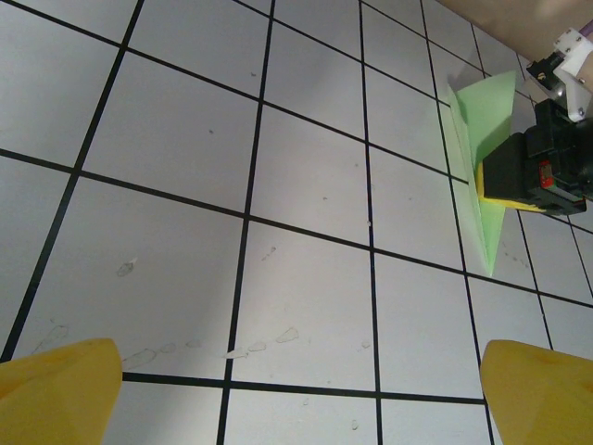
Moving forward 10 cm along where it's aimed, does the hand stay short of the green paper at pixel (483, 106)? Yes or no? Yes
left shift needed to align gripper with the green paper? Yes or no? No
